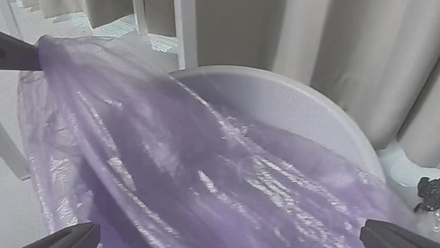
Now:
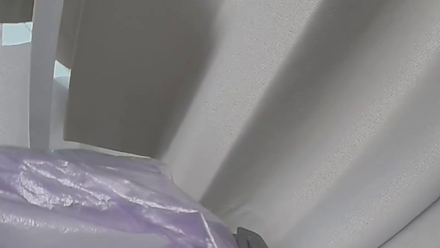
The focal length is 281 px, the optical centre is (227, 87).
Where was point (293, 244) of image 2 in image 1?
[386, 79]
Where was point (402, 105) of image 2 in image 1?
out of view
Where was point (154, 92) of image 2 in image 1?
[254, 18]
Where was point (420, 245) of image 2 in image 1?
out of view
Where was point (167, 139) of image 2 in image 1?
[273, 48]
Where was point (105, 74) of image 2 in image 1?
[217, 16]
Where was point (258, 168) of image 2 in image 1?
[345, 35]
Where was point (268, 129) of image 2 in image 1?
[343, 2]
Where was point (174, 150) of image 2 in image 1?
[282, 52]
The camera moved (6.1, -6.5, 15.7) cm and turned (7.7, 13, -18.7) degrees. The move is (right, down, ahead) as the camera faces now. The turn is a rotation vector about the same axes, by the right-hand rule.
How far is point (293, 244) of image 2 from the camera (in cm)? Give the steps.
Match in image 1: (386, 79)
Lens distortion: too large to triangulate
Depth by eye ≈ 28.2 cm
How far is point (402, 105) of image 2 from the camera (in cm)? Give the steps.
Match in image 1: out of view, so can't triangulate
Depth by eye ≈ 22.9 cm
